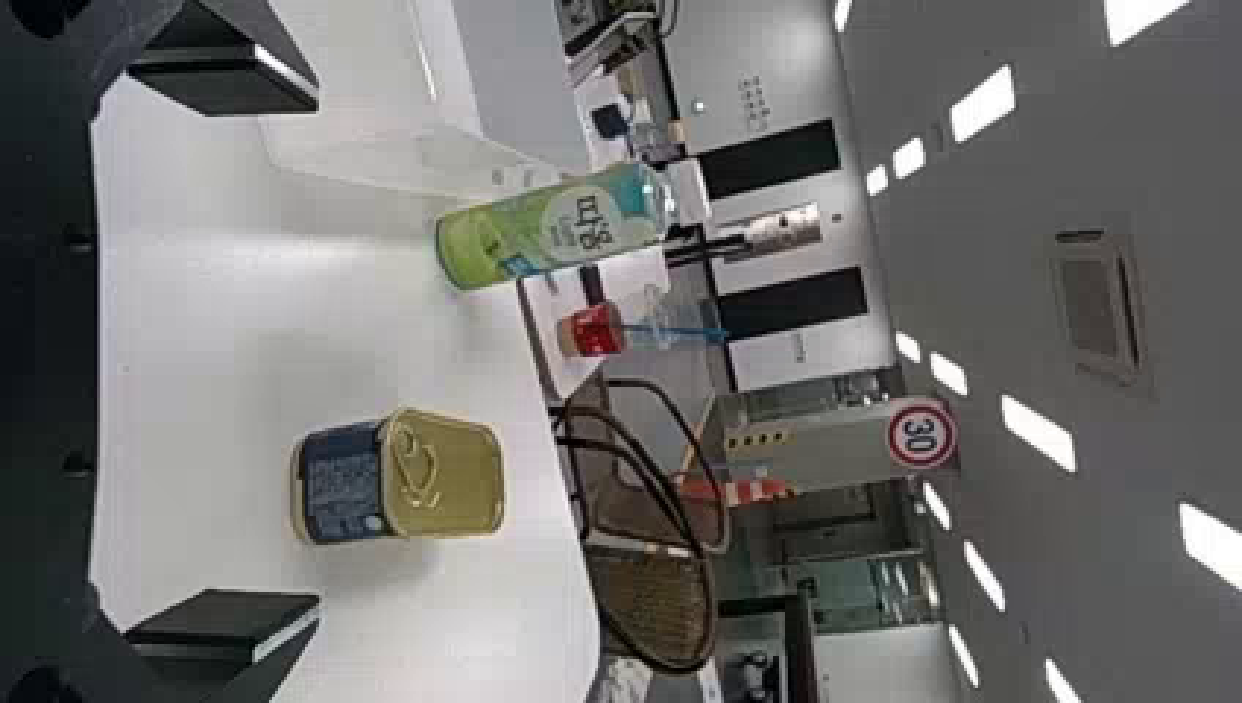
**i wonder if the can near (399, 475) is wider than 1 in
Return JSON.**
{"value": true}

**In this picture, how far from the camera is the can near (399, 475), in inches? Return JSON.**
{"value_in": 10.3}

